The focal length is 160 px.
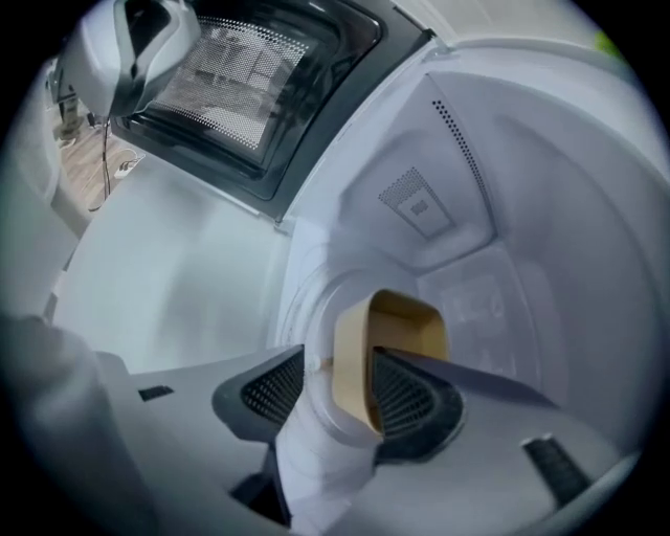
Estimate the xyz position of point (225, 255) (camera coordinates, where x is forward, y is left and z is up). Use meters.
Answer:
(0.151, 0.120, 0.013)

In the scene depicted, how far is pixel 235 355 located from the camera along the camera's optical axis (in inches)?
4.81

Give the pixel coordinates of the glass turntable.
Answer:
(327,327)

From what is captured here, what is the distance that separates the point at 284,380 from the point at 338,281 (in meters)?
0.110

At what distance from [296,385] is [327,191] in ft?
0.540

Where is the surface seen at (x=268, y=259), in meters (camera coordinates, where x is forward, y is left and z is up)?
(0.181, 0.082, 0.010)

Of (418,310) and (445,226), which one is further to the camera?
(445,226)

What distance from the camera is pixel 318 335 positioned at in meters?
0.128

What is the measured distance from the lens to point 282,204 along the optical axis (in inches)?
6.84

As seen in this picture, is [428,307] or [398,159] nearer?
[398,159]

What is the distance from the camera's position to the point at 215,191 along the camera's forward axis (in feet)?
0.543

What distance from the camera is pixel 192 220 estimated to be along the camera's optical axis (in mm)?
138

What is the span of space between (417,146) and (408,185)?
0.181 ft

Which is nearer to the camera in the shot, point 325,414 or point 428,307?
point 325,414

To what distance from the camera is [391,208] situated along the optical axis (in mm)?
190

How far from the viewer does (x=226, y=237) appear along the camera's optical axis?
159mm

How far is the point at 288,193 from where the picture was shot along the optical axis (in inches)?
6.29

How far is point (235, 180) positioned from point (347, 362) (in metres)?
0.218
